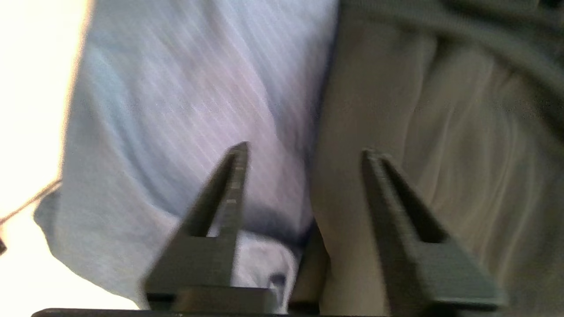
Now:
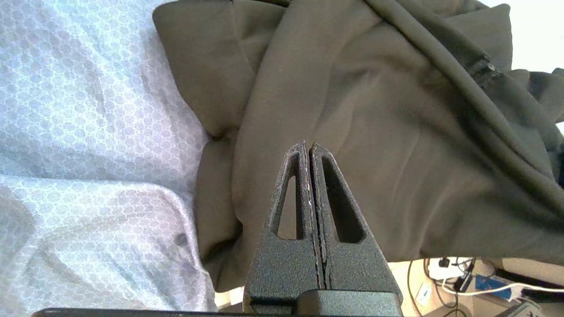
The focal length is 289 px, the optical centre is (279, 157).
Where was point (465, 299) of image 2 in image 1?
out of view
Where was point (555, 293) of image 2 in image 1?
out of view
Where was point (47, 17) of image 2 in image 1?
[239, 64]
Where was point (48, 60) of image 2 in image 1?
[227, 104]
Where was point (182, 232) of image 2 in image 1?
[285, 276]
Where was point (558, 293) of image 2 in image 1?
out of view
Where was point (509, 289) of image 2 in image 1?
out of view
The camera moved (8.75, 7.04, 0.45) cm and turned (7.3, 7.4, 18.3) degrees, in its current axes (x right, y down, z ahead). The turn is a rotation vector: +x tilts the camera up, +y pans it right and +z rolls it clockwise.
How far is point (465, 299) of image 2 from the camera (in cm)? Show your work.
Match in image 1: out of view, so can't triangulate
Depth ≈ 120.2 cm
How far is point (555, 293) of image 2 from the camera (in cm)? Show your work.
Match in image 1: out of view, so can't triangulate
Depth ≈ 99.8 cm
